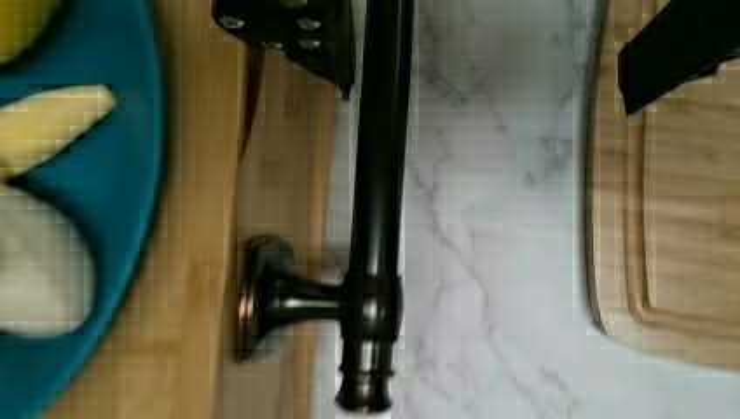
[request] Report the depth value at the spot at pixel <294, 154>. In inches, please.
[reply] 10.5 inches
[request] How far does the spot at pixel <480, 299> sit from the spot at pixel <609, 281>? In inches, please.
[reply] 2.7 inches
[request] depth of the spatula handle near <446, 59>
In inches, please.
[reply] not in this picture
